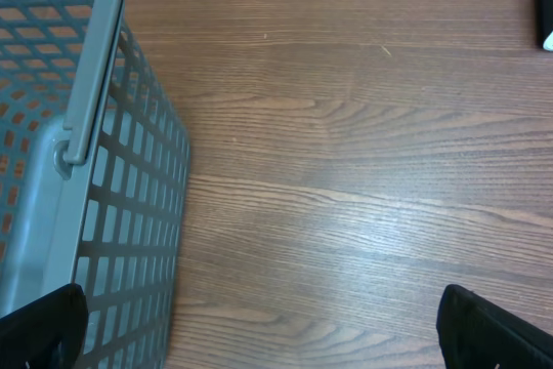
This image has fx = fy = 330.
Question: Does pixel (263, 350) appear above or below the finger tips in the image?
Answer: Pixel (263, 350) appears below the finger tips in the image.

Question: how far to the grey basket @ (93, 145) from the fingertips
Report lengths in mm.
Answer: The fingertips are 144 mm from the grey basket.

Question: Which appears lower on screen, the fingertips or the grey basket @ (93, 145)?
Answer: In the photo, the fingertips appear lower than the grey basket @ (93, 145).

